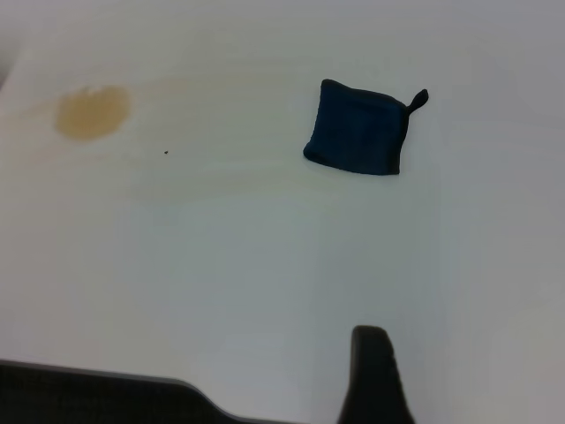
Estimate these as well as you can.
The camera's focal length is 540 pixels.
From where this photo was taken, how far away is the surface at column 415, row 262 in centimeters? Leave out the unit.
Answer:
53.0
In this image, is the surface at column 350, row 37 over 40 cm away from the camera? Reply YES or NO.
Answer:
YES
What's the distance to the surface at column 473, row 193 from the camera position in centimeters? Leave out the unit.
Answer:
57.5
Could you check if the surface at column 217, row 367 is closer to the camera than 90 cm? Reply YES or NO.
Answer:
YES
i need the depth for the surface at column 457, row 409
(Unit: centimeters) Leave out the unit.
Answer:
45.7
